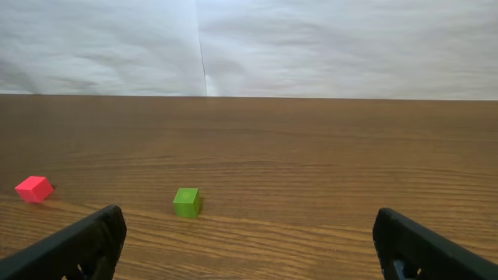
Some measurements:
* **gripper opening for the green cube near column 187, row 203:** 32 millimeters.
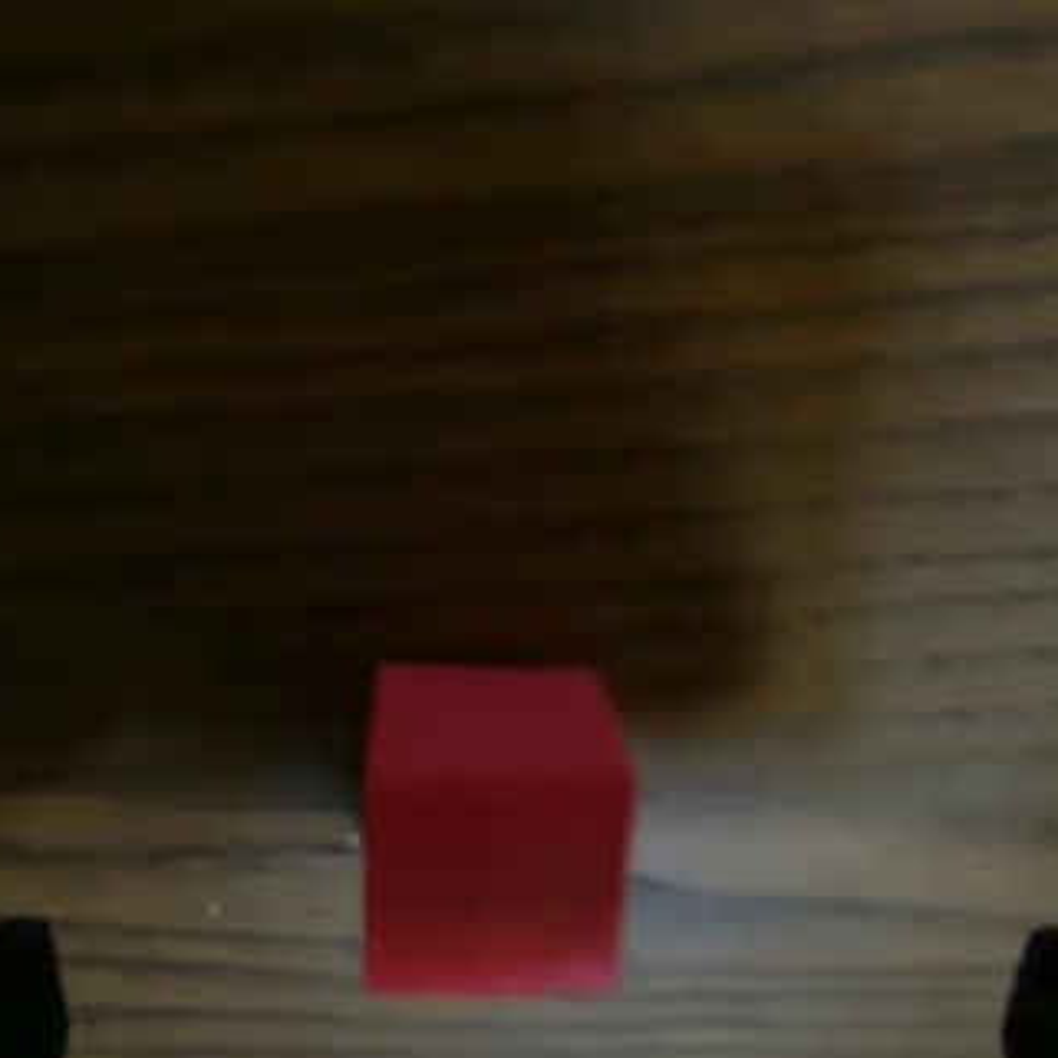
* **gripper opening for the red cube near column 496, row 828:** 25 millimeters.
